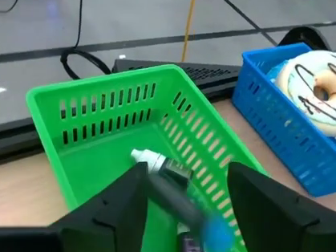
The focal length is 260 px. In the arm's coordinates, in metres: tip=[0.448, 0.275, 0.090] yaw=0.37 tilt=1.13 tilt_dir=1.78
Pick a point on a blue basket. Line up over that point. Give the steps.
Blue basket: at (321, 151)
Going straight down, the gripper lands at: (139, 240)
Error right in the picture ≈ 0.132 m
Error up in the picture ≈ 0.065 m
Picture right, in the arm's axes = (cos(yaw), sin(yaw)) = (cos(0.37), sin(0.37)) = (0.932, 0.362)
Picture up, in the arm's axes = (-sin(yaw), cos(yaw)) = (-0.362, 0.932)
Move = error right × picture right + error up × picture up = 0.132 × (0.932, 0.362) + 0.065 × (-0.362, 0.932) = (0.099, 0.108) m
Target = tip + move = (0.448, 0.275) + (0.099, 0.108) = (0.547, 0.383) m
Length of the move = √(0.099² + 0.108²) = 0.147 m
Lined up already (within 0.02 m)? 0.147 ≥ 0.02, so no
